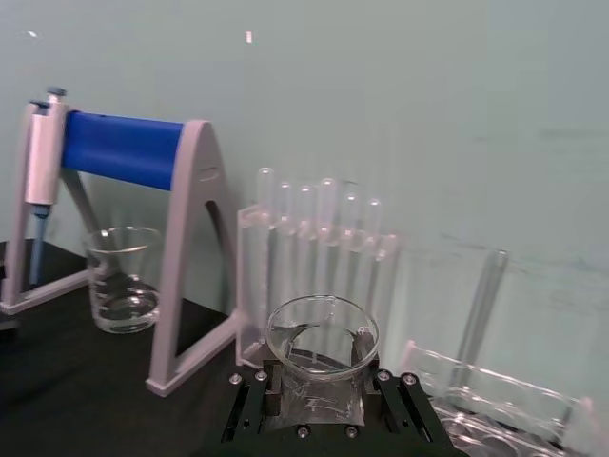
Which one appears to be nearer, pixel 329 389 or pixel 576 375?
pixel 329 389

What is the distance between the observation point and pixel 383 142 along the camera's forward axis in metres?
0.362

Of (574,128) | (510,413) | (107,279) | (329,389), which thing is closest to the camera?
(329,389)

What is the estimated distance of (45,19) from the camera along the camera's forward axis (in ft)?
1.854

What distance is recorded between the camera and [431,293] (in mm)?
379

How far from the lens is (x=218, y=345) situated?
0.450m

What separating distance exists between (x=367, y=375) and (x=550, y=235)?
0.256 meters

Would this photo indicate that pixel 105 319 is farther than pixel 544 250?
Yes

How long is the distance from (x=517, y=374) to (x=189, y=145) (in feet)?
1.253

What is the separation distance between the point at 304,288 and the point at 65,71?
50.2cm

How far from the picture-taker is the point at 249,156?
444 mm

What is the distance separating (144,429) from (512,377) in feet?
1.158

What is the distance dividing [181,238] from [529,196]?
31.5cm

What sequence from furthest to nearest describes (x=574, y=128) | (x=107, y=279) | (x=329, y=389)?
(x=107, y=279) > (x=574, y=128) > (x=329, y=389)

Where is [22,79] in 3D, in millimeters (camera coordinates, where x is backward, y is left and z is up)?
(-636, 480, 256)

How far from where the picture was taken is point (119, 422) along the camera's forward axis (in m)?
0.350

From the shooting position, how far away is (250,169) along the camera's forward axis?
17.67 inches

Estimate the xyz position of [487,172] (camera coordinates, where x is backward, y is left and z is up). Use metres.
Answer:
(-0.324, -0.161, 0.049)

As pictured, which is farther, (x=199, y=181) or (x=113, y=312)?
(x=113, y=312)

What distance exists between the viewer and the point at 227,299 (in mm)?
531

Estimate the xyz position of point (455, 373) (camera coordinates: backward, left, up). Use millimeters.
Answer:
(-375, -154, -146)

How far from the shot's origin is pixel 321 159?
15.72 inches

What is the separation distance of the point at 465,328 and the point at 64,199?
26.99 inches
